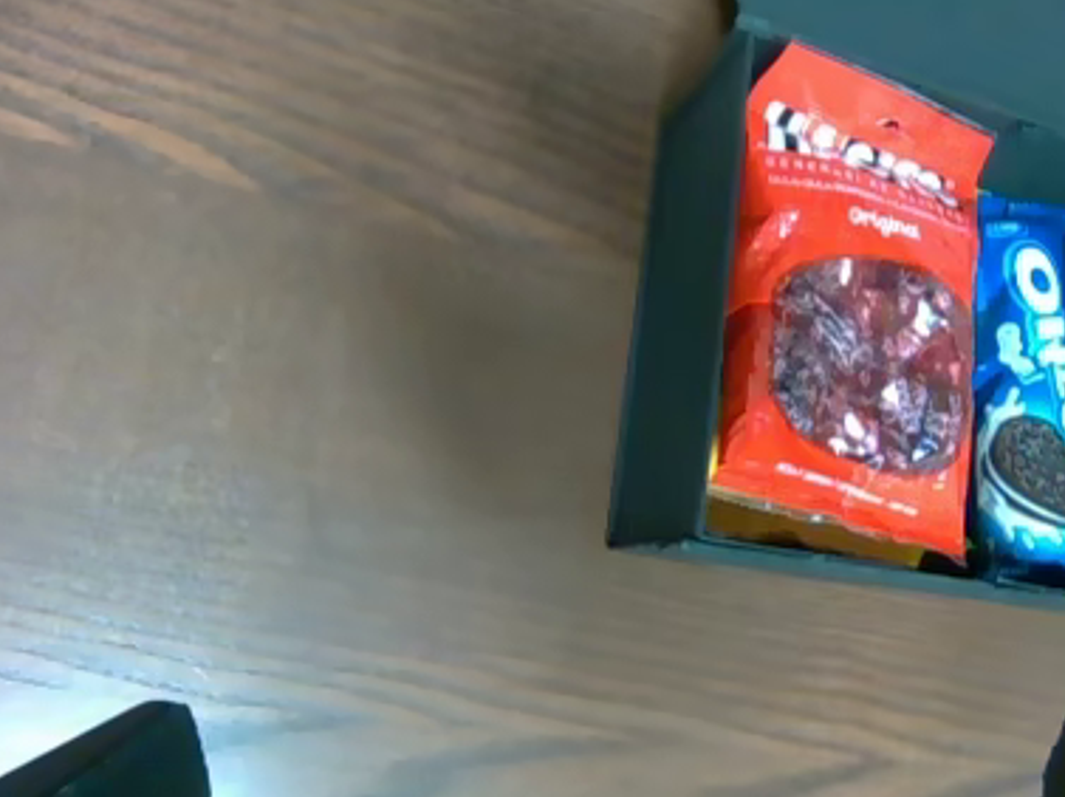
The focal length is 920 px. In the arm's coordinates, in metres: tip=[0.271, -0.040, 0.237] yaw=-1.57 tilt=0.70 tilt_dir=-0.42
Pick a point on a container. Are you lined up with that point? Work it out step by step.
Container: at (662, 346)
Spot straight below the gripper: (384, 638)
Offset right in the picture ≈ 0.093 m
Offset up in the picture ≈ 0.108 m
Picture right, in the arm's axes = (cos(yaw), sin(yaw)) = (cos(-1.57), sin(-1.57)) = (0.001, -1.000)
Picture up, in the arm's axes = (-sin(yaw), cos(yaw)) = (1.000, 0.001)
Move = offset right · picture right + offset up · picture up = 0.093 · (0.001, -1.000) + 0.108 · (1.000, 0.001) = (0.108, -0.093) m
Target = tip + move = (0.271, -0.040) + (0.108, -0.093) = (0.379, -0.133) m
Distance to move = √(0.108² + (-0.093)²) = 0.143 m
Lined up (within 0.02 m)? 0.143 ≥ 0.02, so no
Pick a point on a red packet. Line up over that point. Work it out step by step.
Red packet: at (860, 303)
Spot straight below the gripper: (384, 638)
Offset right in the picture ≈ 0.144 m
Offset up in the picture ≈ 0.114 m
Picture right, in the arm's axes = (cos(yaw), sin(yaw)) = (cos(-1.57), sin(-1.57)) = (0.001, -1.000)
Picture up, in the arm's axes = (-sin(yaw), cos(yaw)) = (1.000, 0.001)
Move = offset right · picture right + offset up · picture up = 0.144 · (0.001, -1.000) + 0.114 · (1.000, 0.001) = (0.114, -0.144) m
Target = tip + move = (0.271, -0.040) + (0.114, -0.144) = (0.385, -0.184) m
Distance to move = √(0.114² + (-0.144)²) = 0.184 m
Lined up already (within 0.02 m)? 0.184 ≥ 0.02, so no
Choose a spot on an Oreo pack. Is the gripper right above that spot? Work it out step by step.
Oreo pack: at (1029, 408)
Spot straight below the gripper: (384, 638)
Offset right in the picture ≈ 0.247 m
Offset up in the picture ≈ 0.092 m
Picture right, in the arm's axes = (cos(yaw), sin(yaw)) = (cos(-1.57), sin(-1.57)) = (0.001, -1.000)
Picture up, in the arm's axes = (-sin(yaw), cos(yaw)) = (1.000, 0.001)
Move = offset right · picture right + offset up · picture up = 0.247 · (0.001, -1.000) + 0.092 · (1.000, 0.001) = (0.092, -0.247) m
Target = tip + move = (0.271, -0.040) + (0.092, -0.247) = (0.363, -0.287) m
Distance to move = √(0.092² + (-0.247)²) = 0.264 m
Lined up (within 0.02 m)? 0.264 ≥ 0.02, so no
